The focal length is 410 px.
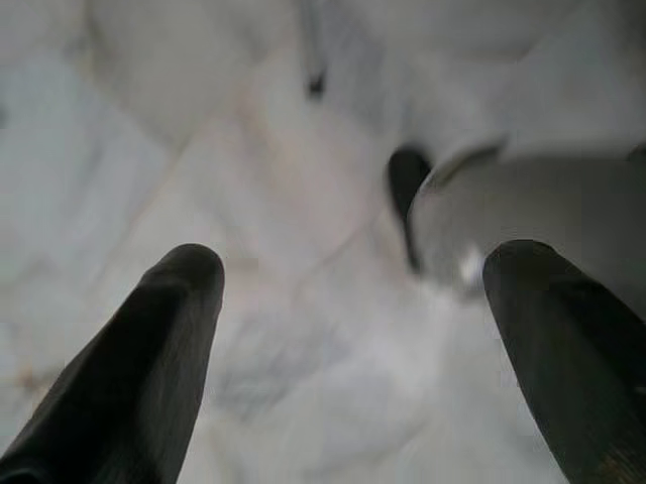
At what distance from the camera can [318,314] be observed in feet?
1.991

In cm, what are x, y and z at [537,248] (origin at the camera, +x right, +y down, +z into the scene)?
(4.8, 0.1, 9.4)

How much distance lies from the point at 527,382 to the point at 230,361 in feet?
1.984

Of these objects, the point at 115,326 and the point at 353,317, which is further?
the point at 353,317

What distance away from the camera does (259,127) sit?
1.847 ft

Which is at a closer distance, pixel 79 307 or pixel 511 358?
pixel 511 358

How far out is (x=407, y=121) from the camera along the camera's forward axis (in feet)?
1.789

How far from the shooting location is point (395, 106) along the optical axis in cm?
54.3

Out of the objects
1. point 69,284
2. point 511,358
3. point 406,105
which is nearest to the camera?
point 511,358

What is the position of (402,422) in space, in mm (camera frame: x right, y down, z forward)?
(114, 276, 625)

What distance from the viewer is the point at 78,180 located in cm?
60.4

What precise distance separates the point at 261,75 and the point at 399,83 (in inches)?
7.27

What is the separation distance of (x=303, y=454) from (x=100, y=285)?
41.7 centimetres

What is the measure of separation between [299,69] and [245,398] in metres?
0.498

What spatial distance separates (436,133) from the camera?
545 mm

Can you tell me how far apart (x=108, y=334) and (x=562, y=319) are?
75 mm

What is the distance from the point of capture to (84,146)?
0.593 meters

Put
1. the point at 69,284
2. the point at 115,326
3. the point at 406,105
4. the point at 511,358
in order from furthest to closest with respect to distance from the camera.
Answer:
the point at 69,284 → the point at 406,105 → the point at 511,358 → the point at 115,326

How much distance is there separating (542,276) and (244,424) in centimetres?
65.6

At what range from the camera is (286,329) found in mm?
616

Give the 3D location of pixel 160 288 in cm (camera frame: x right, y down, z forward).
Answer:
(-3.1, 0.8, 7.5)

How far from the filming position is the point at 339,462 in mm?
648
